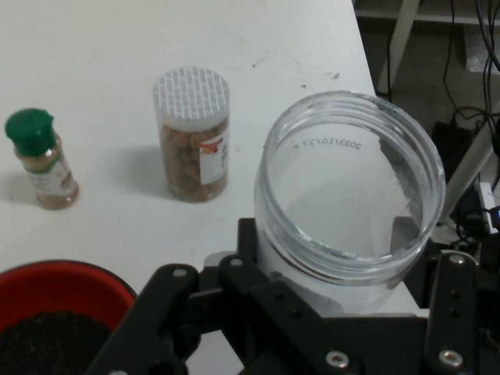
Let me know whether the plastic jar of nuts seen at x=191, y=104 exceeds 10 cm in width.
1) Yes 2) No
2
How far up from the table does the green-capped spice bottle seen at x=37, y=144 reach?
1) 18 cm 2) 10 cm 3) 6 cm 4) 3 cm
2
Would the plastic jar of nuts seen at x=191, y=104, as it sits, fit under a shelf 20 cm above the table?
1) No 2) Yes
2
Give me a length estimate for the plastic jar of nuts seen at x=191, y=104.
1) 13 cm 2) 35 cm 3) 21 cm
1
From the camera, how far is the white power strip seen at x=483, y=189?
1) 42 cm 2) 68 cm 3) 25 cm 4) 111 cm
4
